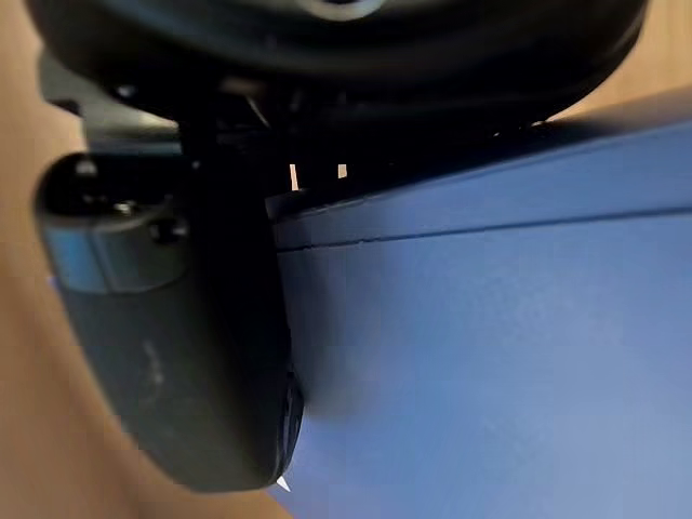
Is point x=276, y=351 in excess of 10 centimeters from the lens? no
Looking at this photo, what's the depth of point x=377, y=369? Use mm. 71 millimeters
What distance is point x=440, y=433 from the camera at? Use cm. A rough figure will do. 7 centimeters
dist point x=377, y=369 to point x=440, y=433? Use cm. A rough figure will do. 2 centimeters
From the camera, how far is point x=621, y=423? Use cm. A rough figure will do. 5 centimeters
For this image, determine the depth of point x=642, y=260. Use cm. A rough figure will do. 4 centimeters
